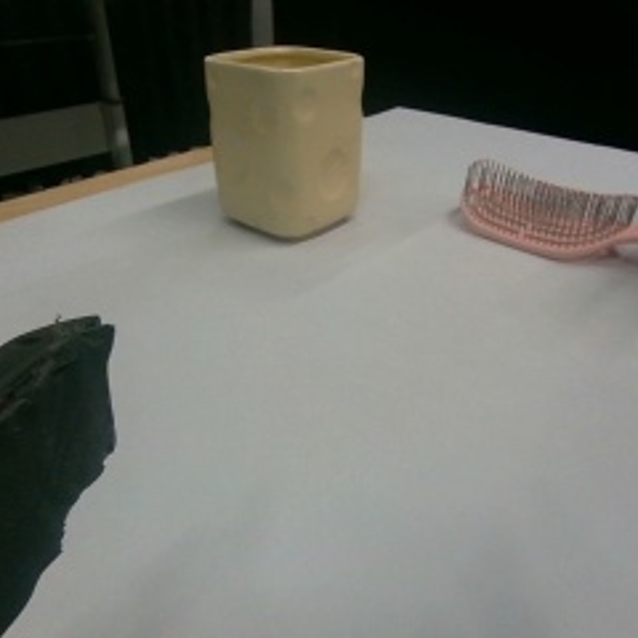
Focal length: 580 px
To fit around the cup, the fingers should spread 10 cm.
